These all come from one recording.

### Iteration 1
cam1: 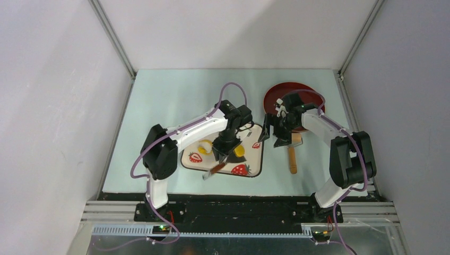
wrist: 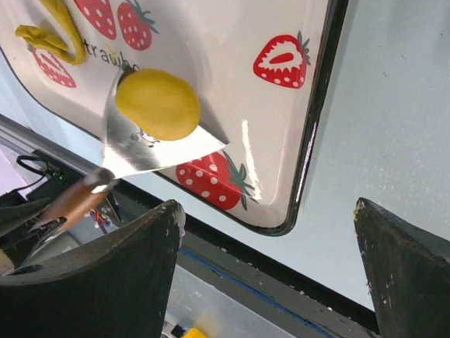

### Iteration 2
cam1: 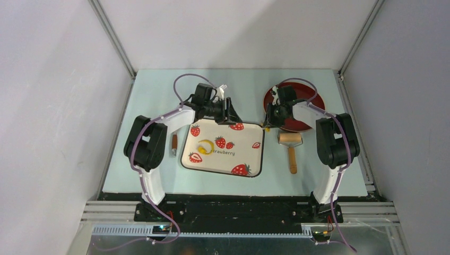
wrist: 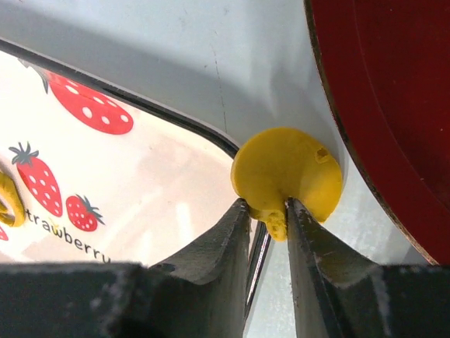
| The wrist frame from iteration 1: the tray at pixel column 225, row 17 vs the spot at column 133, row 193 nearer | the tray at pixel column 225, row 17 |
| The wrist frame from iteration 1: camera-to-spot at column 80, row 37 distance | 29.8 centimetres |
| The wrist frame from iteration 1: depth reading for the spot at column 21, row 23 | 34.5 centimetres |
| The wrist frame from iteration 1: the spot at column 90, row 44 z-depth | 29.4 centimetres |
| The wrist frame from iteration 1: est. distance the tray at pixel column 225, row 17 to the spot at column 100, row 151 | 30.7 centimetres |
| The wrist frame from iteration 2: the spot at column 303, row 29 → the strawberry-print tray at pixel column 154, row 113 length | 8.1 centimetres |
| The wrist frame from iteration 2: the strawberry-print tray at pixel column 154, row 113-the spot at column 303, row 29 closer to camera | the spot at column 303, row 29 |
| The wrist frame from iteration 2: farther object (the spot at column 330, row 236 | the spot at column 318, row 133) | the spot at column 318, row 133 |
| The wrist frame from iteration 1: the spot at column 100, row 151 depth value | 44.6 centimetres |
